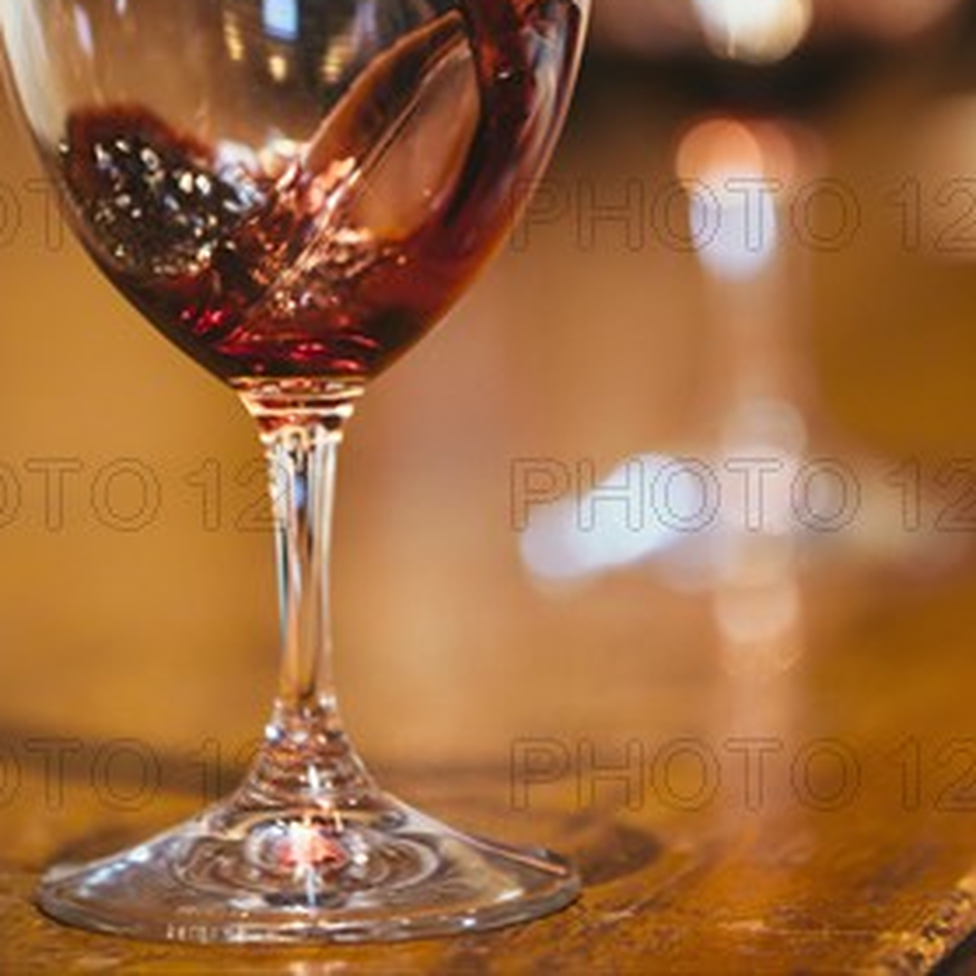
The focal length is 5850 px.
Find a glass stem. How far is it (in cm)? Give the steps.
Position in the image: (306, 648)
Opposite edges: (299, 414), (313, 813)
Size in pixels = √((313 − 299)² + (813 − 414)²) = 399 px
True size ≈ 6.0 cm
Distance from the camera = focal length × true size ÷ size in pixels = 5850 × 6.0 ÷ 399 = 88.0 cm
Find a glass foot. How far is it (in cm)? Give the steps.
Position in the image: (306, 879)
Opposite edges: (40, 886), (571, 872)
Size in pixels = √((571 − 40)² + (886 − 872)²) = 531 px
True size ≈ 7.8 cm
Distance from the camera = focal length × true size ÷ size in pixels = 5850 × 7.8 ÷ 531 = 85.9 cm
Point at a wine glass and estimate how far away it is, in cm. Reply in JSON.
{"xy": [292, 75], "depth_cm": 85.2}
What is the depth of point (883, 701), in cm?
98.4
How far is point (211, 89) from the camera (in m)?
0.852
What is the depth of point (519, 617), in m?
1.053
